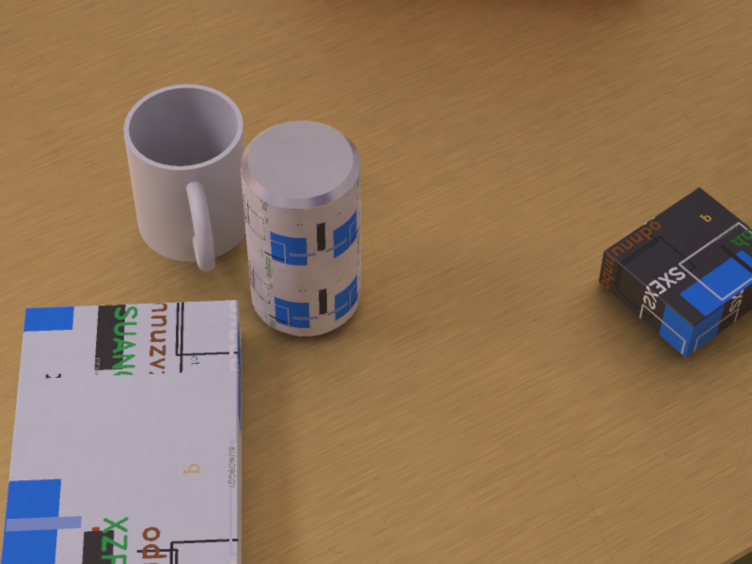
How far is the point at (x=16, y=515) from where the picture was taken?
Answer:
Approx. 88.6 cm.
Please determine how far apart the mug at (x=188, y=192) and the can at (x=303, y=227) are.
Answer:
Approx. 9.3 cm.
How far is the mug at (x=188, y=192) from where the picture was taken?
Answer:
Approx. 97.9 cm.
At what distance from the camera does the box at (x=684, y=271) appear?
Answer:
Approx. 99.6 cm.
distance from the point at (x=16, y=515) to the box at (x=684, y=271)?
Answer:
Approx. 40.8 cm.
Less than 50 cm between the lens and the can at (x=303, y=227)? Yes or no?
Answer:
No.
